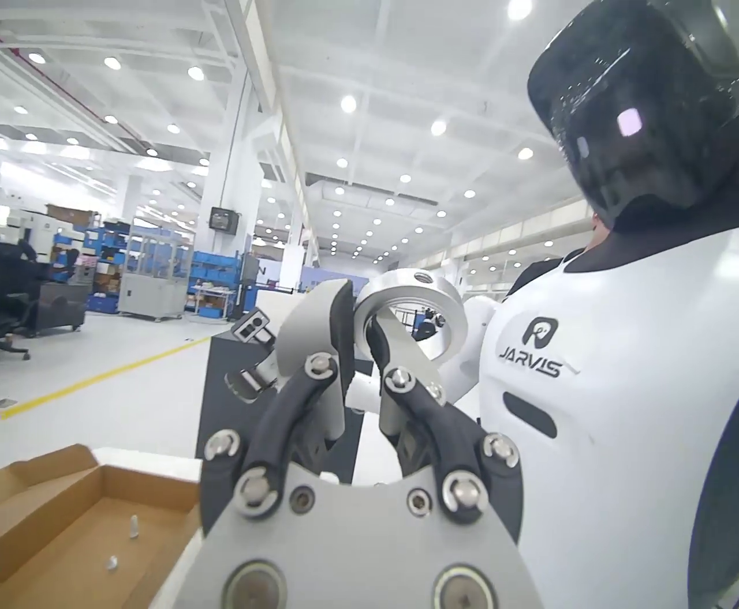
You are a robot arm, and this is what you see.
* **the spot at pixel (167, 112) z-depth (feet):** 17.7
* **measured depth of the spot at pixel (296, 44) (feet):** 12.7
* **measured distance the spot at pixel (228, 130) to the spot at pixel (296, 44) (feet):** 7.1
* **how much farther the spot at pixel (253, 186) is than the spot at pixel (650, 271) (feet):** 19.0
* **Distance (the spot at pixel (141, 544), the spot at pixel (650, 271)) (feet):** 2.5
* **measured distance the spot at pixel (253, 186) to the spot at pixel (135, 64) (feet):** 9.4
